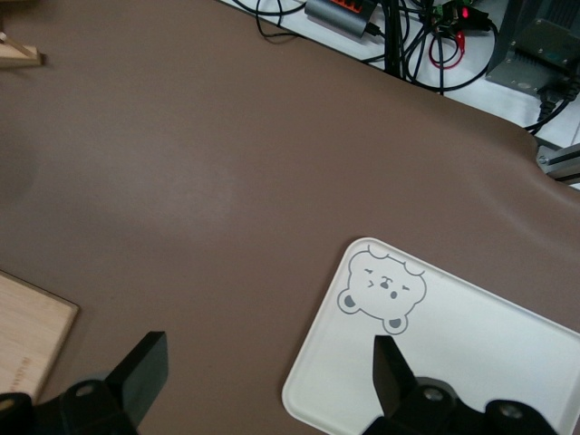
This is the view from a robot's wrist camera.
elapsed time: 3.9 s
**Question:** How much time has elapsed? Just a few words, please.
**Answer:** 3.9 s

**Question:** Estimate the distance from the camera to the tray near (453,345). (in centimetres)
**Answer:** Approx. 48.6cm.

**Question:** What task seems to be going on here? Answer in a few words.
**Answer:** Unclear; the gripper is over a tray

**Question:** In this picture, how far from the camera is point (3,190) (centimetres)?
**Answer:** Approx. 50.0cm.

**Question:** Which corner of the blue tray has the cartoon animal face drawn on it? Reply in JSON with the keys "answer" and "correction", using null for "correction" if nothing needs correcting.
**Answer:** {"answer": "the upper left corner", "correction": "the tray is white, not blue"}

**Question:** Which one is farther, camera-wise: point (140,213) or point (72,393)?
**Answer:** Point (140,213).

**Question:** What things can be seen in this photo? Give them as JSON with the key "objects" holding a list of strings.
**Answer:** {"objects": ["white tray with a cartoon animal face", "black gripper fingers", "light wooden board or box", "small wooden piece at the top left", "brown table surface", "black cables", "red cable", "grey device with a red display", "black electronic boxes", "metal bar at the right edge"]}

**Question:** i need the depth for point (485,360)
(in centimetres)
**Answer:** Approx. 48.5cm.

